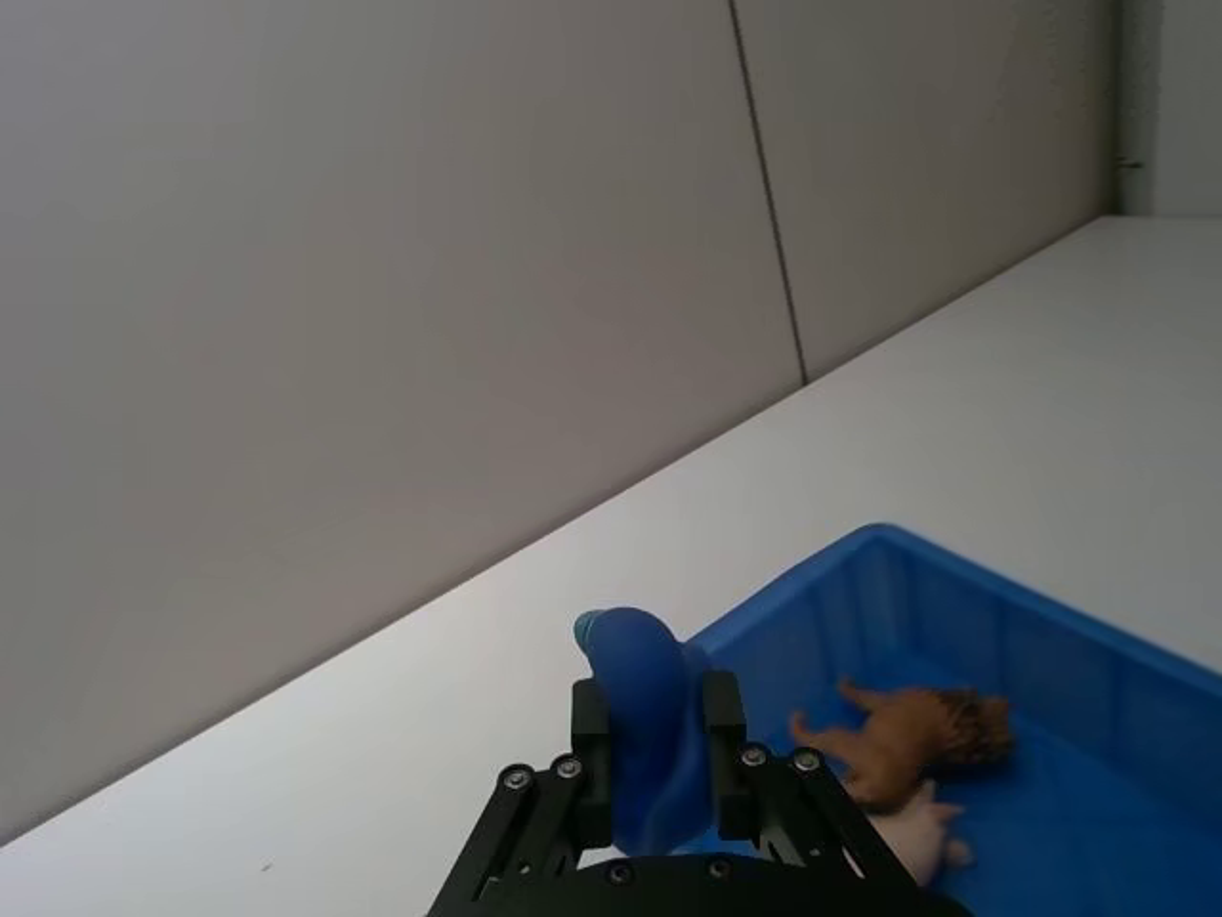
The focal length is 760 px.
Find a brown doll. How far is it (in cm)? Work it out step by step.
Position in the image: (919, 730)
Edge pixels: (795, 738), (1002, 757)
Size in pixels = √((1002 − 795)² + (757 − 738)²) = 208 px
True size ≈ 8.2 cm
Distance from the camera = focal length × true size / size in pixels = 760 × 8.2 / 208 = 30.0 cm
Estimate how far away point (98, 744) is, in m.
0.446
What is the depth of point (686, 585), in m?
0.464
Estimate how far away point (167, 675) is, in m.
0.456
